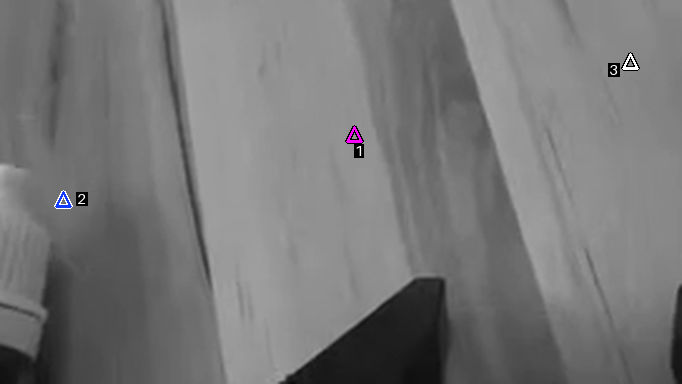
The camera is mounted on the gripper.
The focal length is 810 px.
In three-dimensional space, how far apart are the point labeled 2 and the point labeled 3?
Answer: ~8.3 centimeters.
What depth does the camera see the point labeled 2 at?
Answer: ~12.4 centimeters.
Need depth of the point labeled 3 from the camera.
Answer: ~11.3 centimeters.
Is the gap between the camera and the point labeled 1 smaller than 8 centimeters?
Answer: No.
